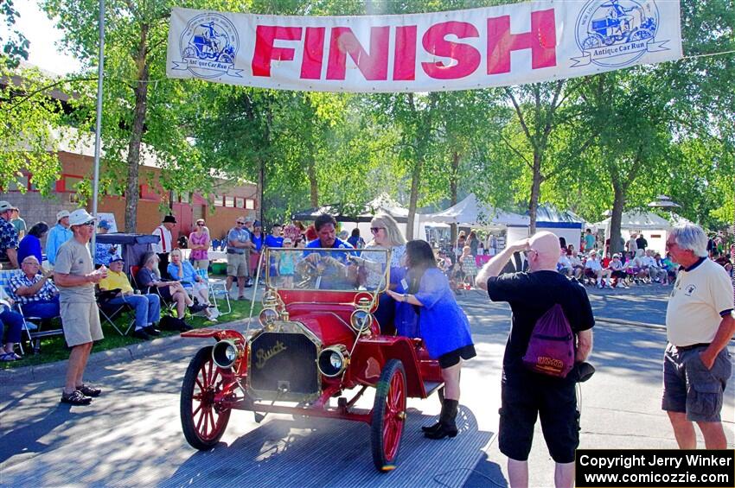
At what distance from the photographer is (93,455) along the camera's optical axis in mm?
4762

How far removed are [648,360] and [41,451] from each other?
7393 millimetres

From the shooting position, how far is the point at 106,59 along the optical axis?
46.1 feet

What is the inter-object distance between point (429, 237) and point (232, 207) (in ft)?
43.1

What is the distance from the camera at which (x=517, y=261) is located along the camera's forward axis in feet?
56.2

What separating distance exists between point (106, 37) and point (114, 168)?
503 cm

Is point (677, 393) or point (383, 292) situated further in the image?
point (383, 292)

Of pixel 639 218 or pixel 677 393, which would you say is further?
pixel 639 218

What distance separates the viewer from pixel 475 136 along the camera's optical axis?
23.8 m

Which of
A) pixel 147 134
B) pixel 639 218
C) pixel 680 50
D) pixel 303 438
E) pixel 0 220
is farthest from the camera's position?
pixel 639 218

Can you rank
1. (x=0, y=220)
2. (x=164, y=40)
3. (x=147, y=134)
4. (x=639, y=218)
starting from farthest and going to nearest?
(x=639, y=218) > (x=147, y=134) > (x=164, y=40) > (x=0, y=220)

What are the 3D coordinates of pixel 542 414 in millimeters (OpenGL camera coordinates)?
(992, -965, -3551)

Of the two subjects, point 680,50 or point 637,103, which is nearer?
point 680,50

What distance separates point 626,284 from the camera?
2289 cm

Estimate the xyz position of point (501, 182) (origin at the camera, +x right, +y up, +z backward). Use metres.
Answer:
(5.35, 2.44, -24.92)

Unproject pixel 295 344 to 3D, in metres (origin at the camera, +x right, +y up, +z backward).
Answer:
(-0.54, -0.74, -4.65)

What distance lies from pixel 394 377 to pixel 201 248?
10.1 meters

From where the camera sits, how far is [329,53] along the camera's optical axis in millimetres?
8250

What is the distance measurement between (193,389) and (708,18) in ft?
75.0

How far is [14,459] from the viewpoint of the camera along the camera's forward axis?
469 cm

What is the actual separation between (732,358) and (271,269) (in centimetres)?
752

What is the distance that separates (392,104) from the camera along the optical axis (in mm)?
23641

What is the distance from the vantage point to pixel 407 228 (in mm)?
24797
